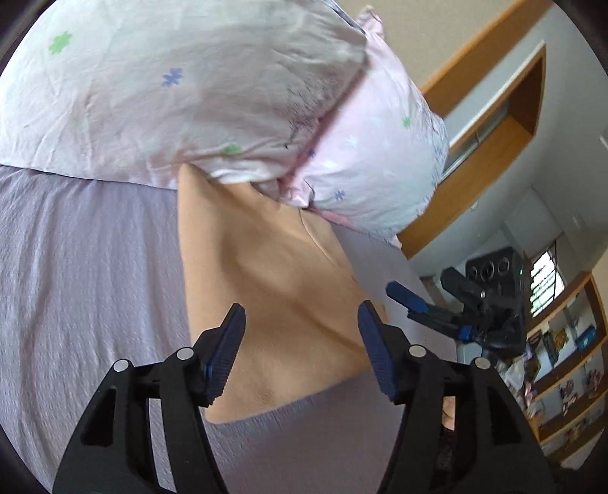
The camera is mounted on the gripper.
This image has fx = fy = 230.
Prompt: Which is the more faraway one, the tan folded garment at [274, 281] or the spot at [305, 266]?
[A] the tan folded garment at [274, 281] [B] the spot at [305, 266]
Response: [B]

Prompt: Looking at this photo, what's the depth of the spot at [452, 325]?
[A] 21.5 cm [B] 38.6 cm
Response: [A]

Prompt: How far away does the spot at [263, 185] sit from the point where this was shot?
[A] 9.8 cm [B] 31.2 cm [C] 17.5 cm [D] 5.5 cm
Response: [B]

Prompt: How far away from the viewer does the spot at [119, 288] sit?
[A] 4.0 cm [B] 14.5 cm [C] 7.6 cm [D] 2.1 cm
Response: [B]

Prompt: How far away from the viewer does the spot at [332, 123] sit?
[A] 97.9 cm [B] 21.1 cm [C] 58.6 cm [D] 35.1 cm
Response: [D]

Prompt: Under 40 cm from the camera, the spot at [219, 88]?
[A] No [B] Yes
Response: [B]

